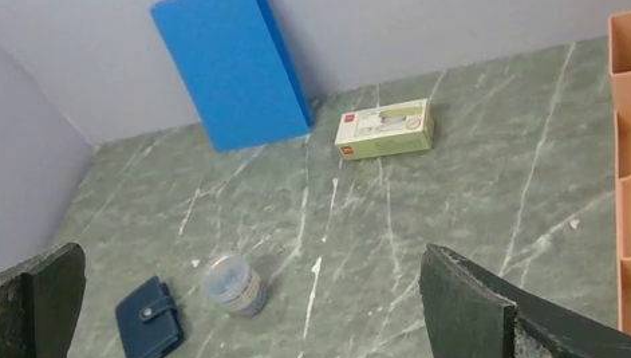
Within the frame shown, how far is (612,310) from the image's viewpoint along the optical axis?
49.3cm

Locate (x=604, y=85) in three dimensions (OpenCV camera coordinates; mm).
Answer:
(307, -100, 642)

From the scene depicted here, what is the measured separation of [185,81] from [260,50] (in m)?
0.131

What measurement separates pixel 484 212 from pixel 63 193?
72.5 cm

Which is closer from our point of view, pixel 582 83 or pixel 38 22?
pixel 582 83

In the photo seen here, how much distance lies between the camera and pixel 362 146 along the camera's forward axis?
2.327ft

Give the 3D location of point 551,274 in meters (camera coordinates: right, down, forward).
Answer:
(0.210, 0.086, 0.535)

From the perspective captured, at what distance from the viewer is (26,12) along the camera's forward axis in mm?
845

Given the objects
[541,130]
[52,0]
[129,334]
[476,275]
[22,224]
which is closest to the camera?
[476,275]

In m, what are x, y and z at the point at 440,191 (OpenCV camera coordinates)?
(0.134, 0.013, 0.645)

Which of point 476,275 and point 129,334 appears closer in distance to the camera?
point 476,275

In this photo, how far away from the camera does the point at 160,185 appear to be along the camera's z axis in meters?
0.878

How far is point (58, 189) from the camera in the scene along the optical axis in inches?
38.58

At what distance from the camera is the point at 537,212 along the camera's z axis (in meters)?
0.580

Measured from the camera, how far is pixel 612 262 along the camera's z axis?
1.703 ft

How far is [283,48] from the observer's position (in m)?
0.759

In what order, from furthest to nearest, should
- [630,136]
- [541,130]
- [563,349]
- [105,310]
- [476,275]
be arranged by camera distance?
1. [105,310]
2. [541,130]
3. [630,136]
4. [476,275]
5. [563,349]

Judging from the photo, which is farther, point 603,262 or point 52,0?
point 52,0

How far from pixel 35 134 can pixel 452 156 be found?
2.268 ft

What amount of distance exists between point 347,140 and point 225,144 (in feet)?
0.733

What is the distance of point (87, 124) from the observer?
40.18 inches

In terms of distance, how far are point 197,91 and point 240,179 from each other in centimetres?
13.9

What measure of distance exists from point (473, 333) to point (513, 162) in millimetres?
548
